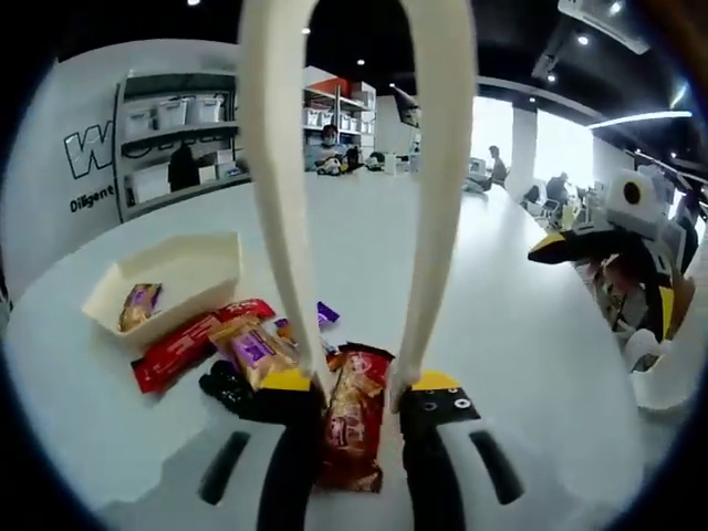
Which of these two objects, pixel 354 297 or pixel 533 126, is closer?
pixel 354 297

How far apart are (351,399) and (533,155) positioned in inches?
222.06

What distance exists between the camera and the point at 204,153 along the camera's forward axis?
1911 mm

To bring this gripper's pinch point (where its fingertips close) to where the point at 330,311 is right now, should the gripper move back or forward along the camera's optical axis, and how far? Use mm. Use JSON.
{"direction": "forward", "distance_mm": 48}

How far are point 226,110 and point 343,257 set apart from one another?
9.377 ft

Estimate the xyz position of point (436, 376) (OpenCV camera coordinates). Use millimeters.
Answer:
(34, 48, 89)

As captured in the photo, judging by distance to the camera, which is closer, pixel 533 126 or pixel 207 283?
pixel 207 283

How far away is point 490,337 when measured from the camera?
15.8 centimetres

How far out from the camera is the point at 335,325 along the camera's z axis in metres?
0.172

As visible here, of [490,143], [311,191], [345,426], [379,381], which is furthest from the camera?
[490,143]

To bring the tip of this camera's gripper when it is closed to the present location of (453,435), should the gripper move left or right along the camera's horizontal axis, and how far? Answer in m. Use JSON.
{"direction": "right", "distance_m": 0.029}

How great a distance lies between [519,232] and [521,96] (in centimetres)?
554.0

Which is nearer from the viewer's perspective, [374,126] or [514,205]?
[514,205]

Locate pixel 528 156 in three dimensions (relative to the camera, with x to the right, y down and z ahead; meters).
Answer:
(3.621, -2.345, 3.599)

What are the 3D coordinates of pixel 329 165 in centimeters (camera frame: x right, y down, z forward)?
(-14.6, -49.9, 107.4)

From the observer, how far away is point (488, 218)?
482 millimetres

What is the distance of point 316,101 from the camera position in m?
2.841

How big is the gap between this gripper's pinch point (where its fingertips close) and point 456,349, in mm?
78

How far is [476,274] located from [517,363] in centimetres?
13.2

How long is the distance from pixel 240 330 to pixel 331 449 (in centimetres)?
9.7

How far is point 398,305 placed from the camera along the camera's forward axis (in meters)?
0.196

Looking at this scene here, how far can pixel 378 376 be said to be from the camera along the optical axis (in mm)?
113

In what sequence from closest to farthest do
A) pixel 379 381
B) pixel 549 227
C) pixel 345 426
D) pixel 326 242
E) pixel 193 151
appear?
1. pixel 345 426
2. pixel 379 381
3. pixel 326 242
4. pixel 193 151
5. pixel 549 227

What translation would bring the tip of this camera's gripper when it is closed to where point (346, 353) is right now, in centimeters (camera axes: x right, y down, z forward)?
(-0.4, -0.1, 0.3)

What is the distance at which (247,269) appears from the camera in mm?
244

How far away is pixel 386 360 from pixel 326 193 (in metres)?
0.596

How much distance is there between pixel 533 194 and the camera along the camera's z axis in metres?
3.706
